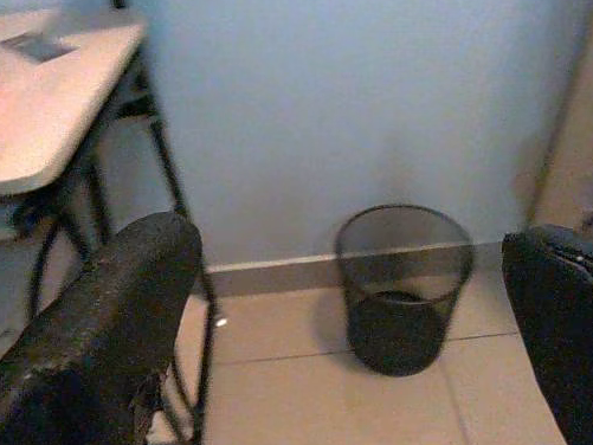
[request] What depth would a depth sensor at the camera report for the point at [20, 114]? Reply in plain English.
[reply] 0.468 m or so.
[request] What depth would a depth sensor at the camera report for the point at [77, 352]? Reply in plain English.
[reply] 0.061 m or so.
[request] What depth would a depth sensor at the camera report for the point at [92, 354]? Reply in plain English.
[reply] 0.062 m or so.
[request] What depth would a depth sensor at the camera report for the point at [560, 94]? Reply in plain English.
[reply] 0.845 m or so.
